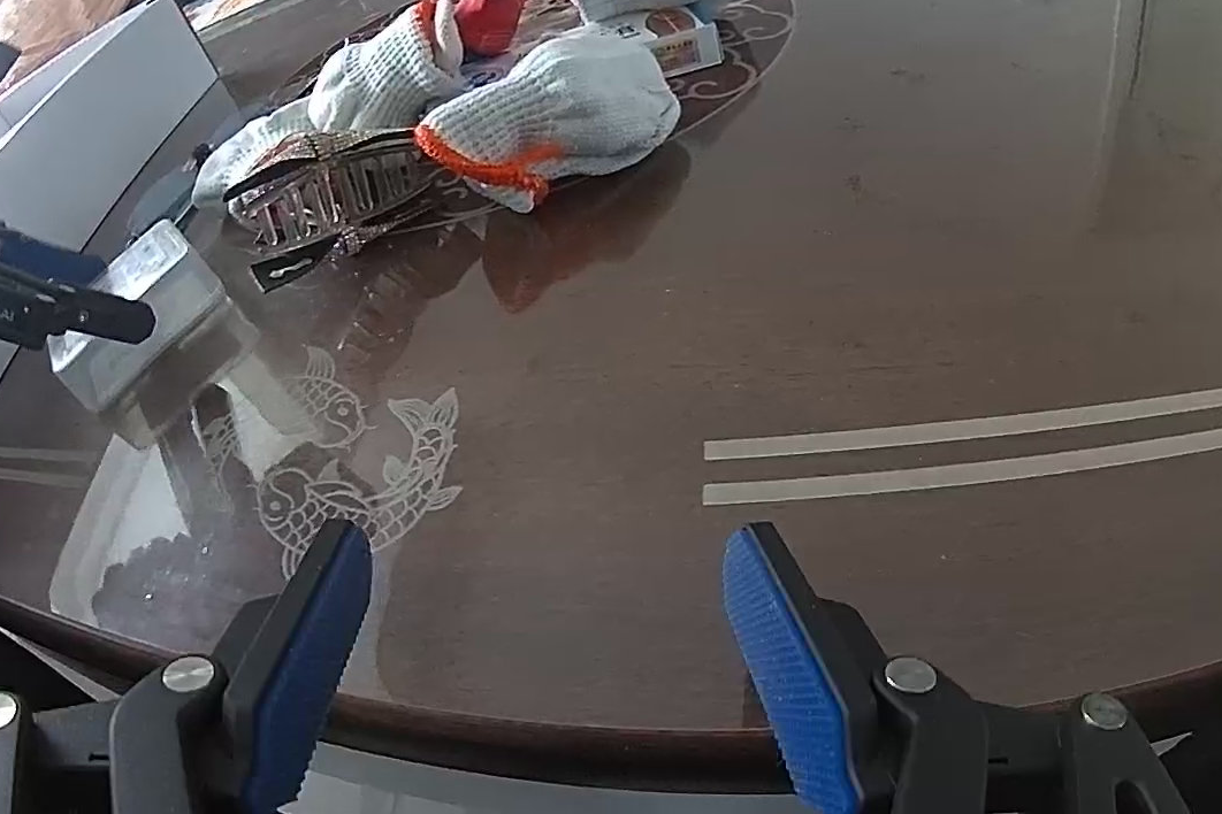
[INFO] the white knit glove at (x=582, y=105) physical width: 5 cm
